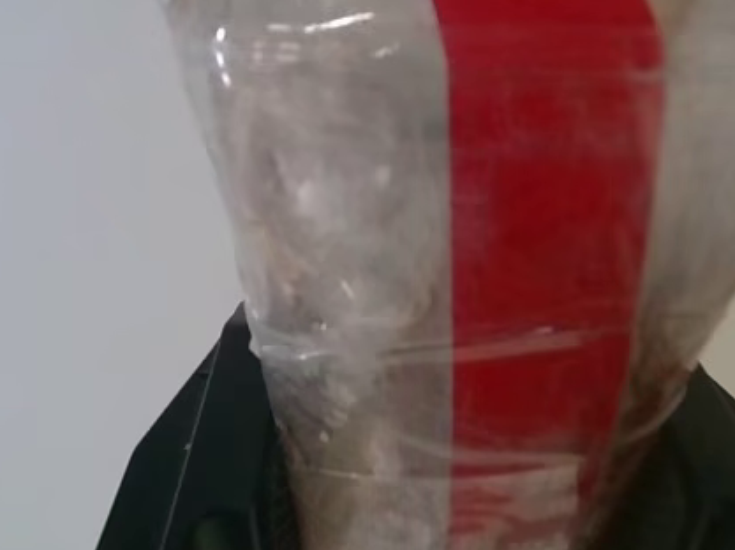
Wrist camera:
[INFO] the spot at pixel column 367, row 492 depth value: 6.7 cm
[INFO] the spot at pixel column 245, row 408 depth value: 6.8 cm
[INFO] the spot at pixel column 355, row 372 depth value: 6.2 cm
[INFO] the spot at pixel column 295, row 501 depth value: 7.2 cm
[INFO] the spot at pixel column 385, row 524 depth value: 6.8 cm
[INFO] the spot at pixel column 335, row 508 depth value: 7.0 cm
